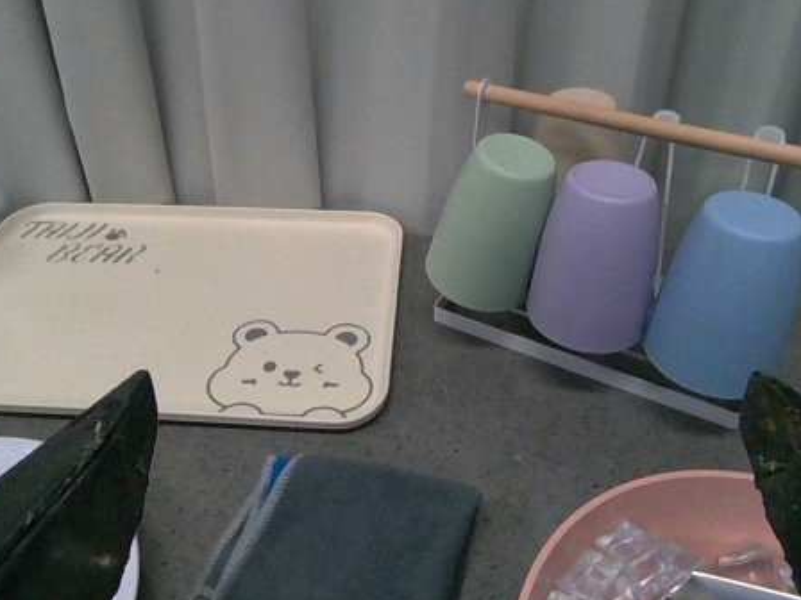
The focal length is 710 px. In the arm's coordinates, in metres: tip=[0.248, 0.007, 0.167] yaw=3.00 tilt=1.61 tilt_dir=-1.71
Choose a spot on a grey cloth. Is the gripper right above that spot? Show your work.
Grey cloth: at (342, 550)
Spot straight below the gripper: below the image
Error right in the image ≈ -0.034 m
Error up in the image ≈ 0.174 m
Image right, in the arm's axes = (cos(yaw), sin(yaw)) = (cos(3.00), sin(3.00)) = (-0.990, 0.141)
Image up, in the arm's axes = (-sin(yaw), cos(yaw)) = (-0.141, -0.990)
Move = error right × image right + error up × image up = -0.034 × (-0.990, 0.141) + 0.174 × (-0.141, -0.990) = (0.009, -0.177) m
Target = tip + move = (0.248, 0.007) + (0.009, -0.177) = (0.257, -0.170) m
Distance to move = √(0.009² + (-0.177)²) = 0.177 m
Lined up (within 0.02 m)? 0.177 ≥ 0.02, so no
